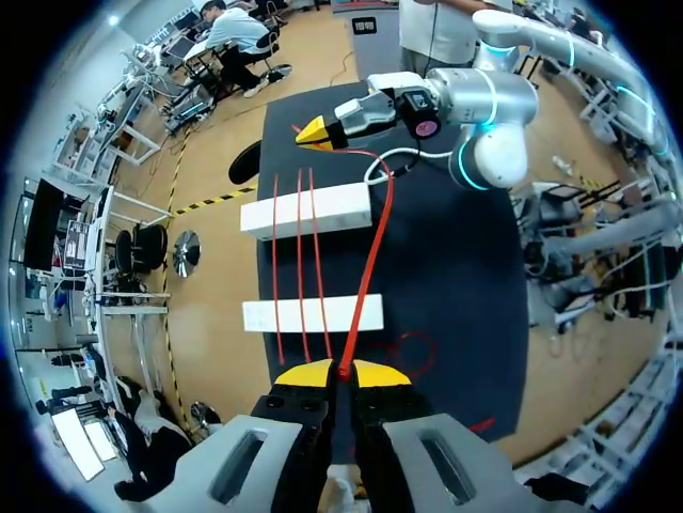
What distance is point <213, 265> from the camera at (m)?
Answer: approx. 1.442 m
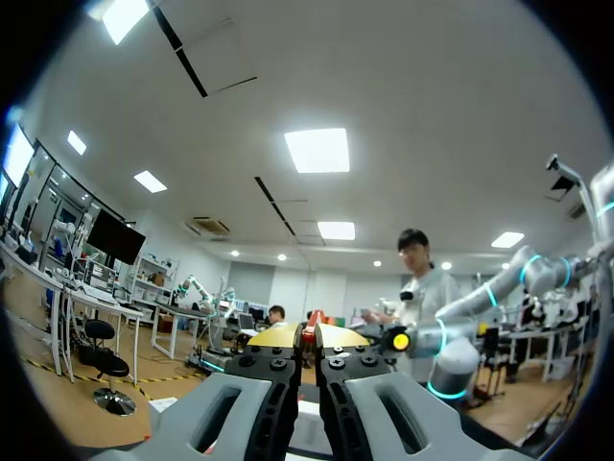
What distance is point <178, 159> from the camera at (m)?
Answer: approx. 2.190 m
